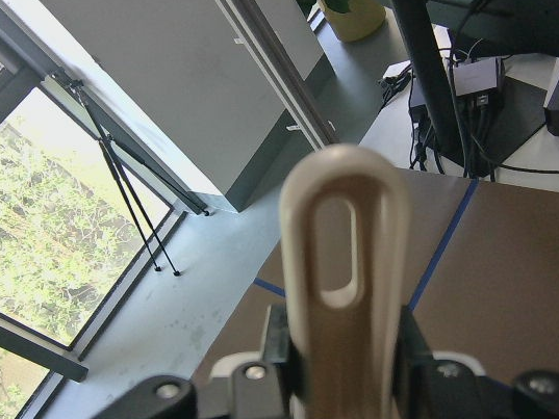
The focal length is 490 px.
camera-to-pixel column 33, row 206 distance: 186 cm.
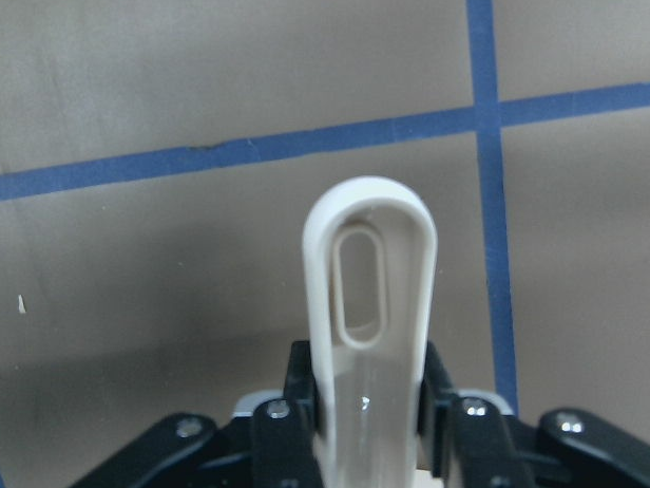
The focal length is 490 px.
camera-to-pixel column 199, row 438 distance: 10 cm.
